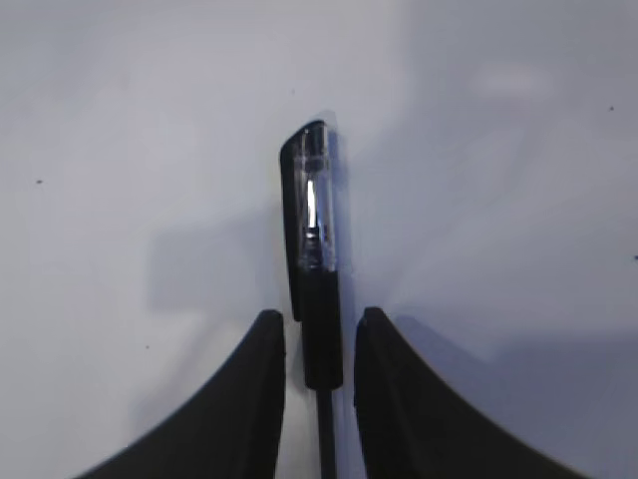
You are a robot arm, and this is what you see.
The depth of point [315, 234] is 12.6 cm.
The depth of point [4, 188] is 13.8 cm.
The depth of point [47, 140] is 13.6 cm.
